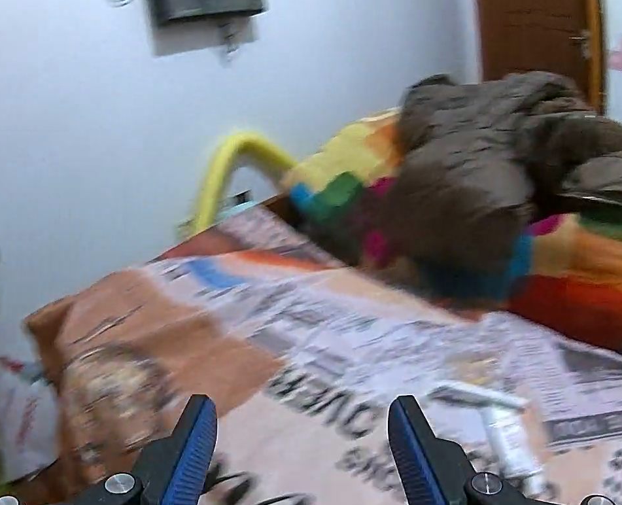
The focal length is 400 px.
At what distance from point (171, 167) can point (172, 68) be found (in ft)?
1.115

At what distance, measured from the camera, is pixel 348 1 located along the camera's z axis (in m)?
1.619

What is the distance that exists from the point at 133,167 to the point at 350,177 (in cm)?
75.4

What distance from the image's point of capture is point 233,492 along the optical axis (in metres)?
0.288

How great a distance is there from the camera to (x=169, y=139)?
124.6 cm

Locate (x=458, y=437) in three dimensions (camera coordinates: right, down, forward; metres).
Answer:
(0.129, 0.154, 0.301)

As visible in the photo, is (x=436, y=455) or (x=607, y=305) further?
(x=607, y=305)

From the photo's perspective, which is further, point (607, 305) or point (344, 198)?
point (344, 198)

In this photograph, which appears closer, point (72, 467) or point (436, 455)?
point (436, 455)

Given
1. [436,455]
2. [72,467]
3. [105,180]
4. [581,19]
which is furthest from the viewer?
[581,19]

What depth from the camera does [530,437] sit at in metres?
0.285

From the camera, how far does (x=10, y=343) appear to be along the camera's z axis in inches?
38.97

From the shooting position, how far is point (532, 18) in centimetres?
205.4

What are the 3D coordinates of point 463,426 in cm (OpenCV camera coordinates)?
(13.6, 14.8, 31.2)

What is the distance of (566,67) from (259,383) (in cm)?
274.3

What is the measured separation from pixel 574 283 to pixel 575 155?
7.57 inches

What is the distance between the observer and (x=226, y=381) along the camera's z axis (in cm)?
40.4

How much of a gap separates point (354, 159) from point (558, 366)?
59.0cm

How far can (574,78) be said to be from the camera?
2027 mm

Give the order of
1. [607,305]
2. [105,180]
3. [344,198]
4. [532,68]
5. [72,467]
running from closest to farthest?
1. [72,467]
2. [607,305]
3. [344,198]
4. [105,180]
5. [532,68]

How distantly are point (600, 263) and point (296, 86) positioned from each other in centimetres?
139.6

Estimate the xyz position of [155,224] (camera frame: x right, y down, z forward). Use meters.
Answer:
(-0.520, -0.106, 1.291)

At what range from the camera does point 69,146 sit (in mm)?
1013
